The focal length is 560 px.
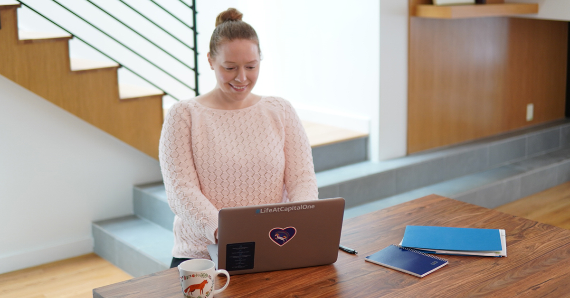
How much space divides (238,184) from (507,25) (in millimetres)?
3361

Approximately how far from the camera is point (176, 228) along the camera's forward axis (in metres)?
1.90

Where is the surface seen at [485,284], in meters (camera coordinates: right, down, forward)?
(0.48, 0.33, 1.35)

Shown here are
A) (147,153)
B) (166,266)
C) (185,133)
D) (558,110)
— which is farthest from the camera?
(558,110)

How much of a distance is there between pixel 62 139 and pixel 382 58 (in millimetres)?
2040

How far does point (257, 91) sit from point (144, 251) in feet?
7.08

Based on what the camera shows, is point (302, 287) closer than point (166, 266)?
Yes

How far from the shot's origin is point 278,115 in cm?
193

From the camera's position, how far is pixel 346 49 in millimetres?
3891

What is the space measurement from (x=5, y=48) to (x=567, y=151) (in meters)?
4.16

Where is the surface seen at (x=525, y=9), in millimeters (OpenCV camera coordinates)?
(1752, -1018, 4070)

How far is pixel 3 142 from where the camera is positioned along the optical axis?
3.00 meters

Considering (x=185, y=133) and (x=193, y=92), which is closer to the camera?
(x=185, y=133)

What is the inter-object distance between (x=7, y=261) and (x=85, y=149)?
74 cm

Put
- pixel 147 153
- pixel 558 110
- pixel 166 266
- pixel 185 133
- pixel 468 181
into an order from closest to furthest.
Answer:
pixel 185 133 → pixel 166 266 → pixel 147 153 → pixel 468 181 → pixel 558 110

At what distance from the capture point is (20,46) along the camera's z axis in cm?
270

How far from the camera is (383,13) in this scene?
362cm

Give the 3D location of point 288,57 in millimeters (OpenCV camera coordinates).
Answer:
(28, -719, 4398)

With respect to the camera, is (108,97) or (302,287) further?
(108,97)

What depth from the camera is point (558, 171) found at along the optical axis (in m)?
4.27

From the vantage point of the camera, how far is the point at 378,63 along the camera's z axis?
3.67 metres

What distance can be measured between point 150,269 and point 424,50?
2.36 m

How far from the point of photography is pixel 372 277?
141cm
